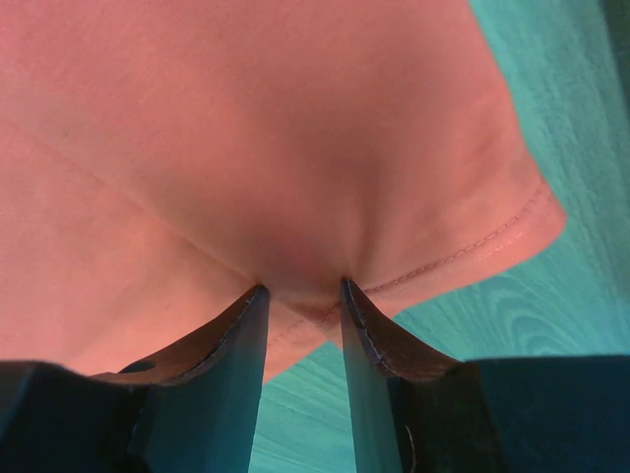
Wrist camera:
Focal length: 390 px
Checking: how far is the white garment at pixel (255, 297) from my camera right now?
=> The camera can't see the white garment from here.
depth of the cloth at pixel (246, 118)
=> Roughly 10.4 cm from the viewpoint.
